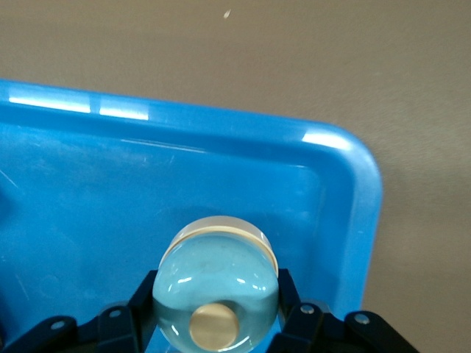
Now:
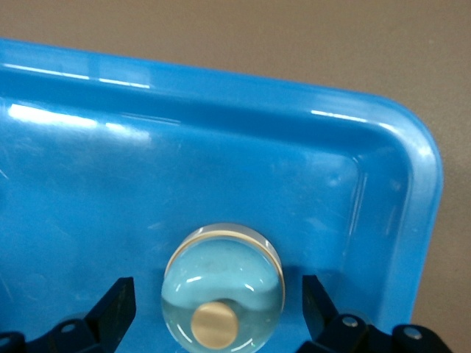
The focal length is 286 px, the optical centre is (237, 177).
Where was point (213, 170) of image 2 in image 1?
[198, 184]
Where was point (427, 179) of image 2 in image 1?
[369, 190]
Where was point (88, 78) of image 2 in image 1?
[92, 113]
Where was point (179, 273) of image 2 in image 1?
[173, 273]
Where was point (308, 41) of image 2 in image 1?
[276, 74]
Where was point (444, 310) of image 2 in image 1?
[397, 299]
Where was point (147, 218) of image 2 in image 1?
[144, 225]
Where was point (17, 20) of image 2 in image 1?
[31, 61]
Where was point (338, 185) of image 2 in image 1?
[303, 194]
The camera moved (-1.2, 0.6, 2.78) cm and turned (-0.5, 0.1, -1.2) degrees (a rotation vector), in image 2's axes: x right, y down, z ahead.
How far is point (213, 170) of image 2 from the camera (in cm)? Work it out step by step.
Match in image 1: (198, 184)
Lens distortion: small
Without the rotation = (198, 184) rotated by (0.5, -0.1, 1.2) degrees = (197, 181)
Shift in x = 197 - 213 = -16 px
Pixels from centre = 197 - 237 = -40 px
Depth = (focal length * move right - pixels from centre * move ahead) / shift = (286 * (-1.2) - (-40) * 2.78) / (-16) = (-343.2 - (-111.2)) / (-16) = -232 / (-16) = 14.5 cm
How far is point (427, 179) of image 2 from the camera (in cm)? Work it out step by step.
Match in image 1: (369, 190)
Lens distortion: small
Without the rotation = (369, 190) rotated by (0.5, -0.1, 1.2) degrees = (368, 190)
Shift in x = 368 - 427 = -59 px
Pixels from centre = 368 - 237 = 131 px
Depth = (focal length * move right - pixels from centre * move ahead) / shift = (286 * (-1.2) - 131 * 2.78) / (-59) = (-343.2 - 364.18) / (-59) = -707.38 / (-59) = 12.0 cm
